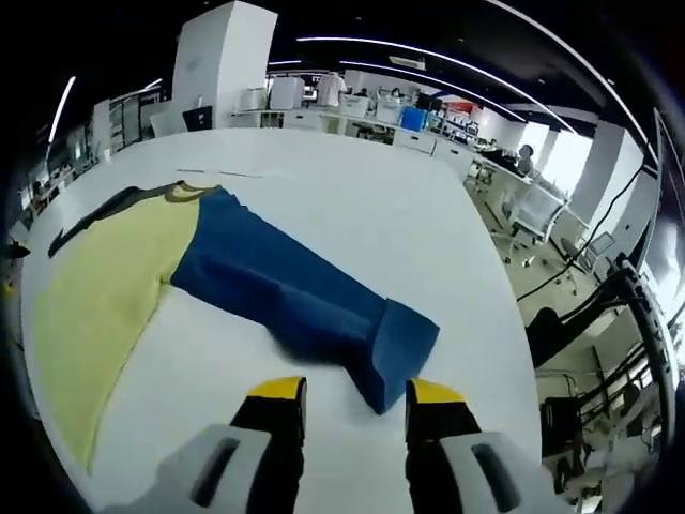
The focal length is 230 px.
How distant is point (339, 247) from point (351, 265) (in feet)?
0.104

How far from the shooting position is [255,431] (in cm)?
5.6

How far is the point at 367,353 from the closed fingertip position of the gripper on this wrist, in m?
0.021

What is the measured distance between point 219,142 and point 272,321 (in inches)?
31.55

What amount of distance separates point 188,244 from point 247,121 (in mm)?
3106

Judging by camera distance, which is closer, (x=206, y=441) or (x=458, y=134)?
(x=206, y=441)

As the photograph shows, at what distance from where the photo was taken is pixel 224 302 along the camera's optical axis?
0.179 metres

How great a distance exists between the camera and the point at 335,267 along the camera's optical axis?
23.3 cm

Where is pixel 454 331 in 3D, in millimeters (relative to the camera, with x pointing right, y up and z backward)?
(99, -55, -201)

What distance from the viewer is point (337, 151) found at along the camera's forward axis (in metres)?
0.609

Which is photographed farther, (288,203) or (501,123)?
(501,123)

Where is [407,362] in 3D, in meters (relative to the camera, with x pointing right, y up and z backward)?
(0.039, -0.063, -0.152)

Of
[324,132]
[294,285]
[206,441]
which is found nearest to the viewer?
[206,441]

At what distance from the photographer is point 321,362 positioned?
160 millimetres

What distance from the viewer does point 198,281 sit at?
7.29 inches

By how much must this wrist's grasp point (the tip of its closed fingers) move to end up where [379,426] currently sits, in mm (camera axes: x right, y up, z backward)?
(7, -49, -2)

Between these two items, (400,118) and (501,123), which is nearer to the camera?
(400,118)

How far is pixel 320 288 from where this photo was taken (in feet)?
0.668

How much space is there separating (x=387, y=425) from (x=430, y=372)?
0.059 metres

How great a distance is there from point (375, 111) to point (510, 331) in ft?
7.827

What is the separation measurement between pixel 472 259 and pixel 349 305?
8.43 inches

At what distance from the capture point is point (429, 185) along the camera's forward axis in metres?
0.508

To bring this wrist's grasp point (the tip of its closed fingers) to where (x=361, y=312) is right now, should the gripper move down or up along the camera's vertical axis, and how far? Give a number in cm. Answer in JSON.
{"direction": "up", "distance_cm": 2.4}

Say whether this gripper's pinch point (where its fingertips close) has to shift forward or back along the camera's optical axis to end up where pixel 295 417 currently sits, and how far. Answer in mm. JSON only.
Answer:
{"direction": "back", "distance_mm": 59}

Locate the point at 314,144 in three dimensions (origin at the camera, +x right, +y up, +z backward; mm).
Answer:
(-129, 437, -653)

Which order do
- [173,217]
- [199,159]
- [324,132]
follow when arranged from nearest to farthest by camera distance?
1. [173,217]
2. [199,159]
3. [324,132]

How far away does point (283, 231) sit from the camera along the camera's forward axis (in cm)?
26.5
